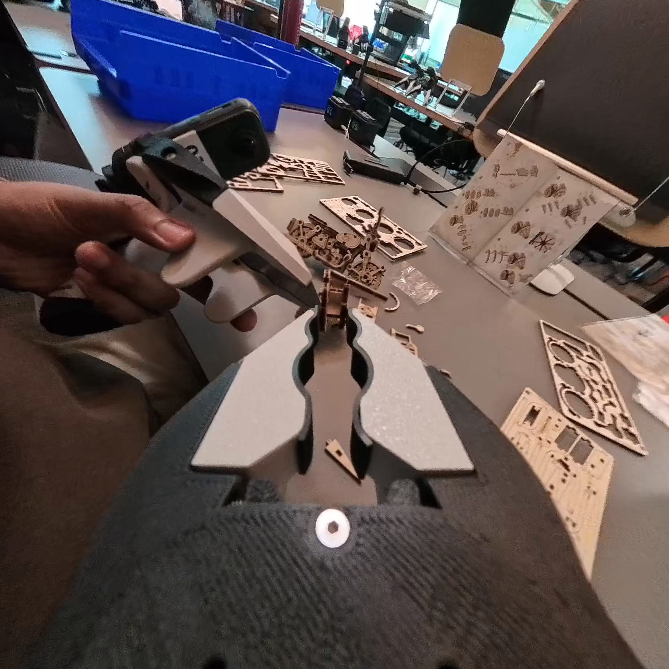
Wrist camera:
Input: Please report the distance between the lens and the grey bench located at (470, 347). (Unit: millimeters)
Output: About 320 mm
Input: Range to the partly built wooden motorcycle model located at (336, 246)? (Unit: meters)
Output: About 0.322 m
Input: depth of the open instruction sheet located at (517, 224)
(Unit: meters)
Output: About 0.418 m
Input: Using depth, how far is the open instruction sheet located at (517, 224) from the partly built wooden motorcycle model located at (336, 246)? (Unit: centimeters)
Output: About 29.4 cm
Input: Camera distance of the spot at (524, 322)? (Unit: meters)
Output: About 0.387 m
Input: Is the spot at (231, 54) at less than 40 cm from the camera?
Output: No
